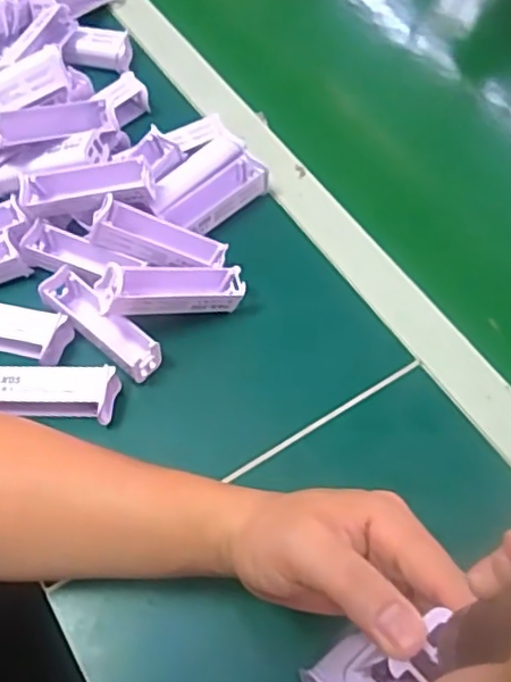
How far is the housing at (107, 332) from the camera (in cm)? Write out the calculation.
Opposite edges: (49, 277), (156, 370)
Physical size ≈ 10.4 cm
Apparent size = √((156 - 49)² + (370 - 277)²) = 142 px
Focal length ≈ 680 px
Depth = focal length · physical size / apparent size = 680 · 10.4 / 142 = 49.8 cm
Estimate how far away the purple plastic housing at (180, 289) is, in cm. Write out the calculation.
Opposite edges: (95, 289), (246, 291)
Physical size ≈ 10.9 cm
Apparent size = √((246 - 95)² + (291 - 289)²) = 151 px
Depth = focal length · physical size / apparent size = 680 · 10.9 / 151 = 49.1 cm
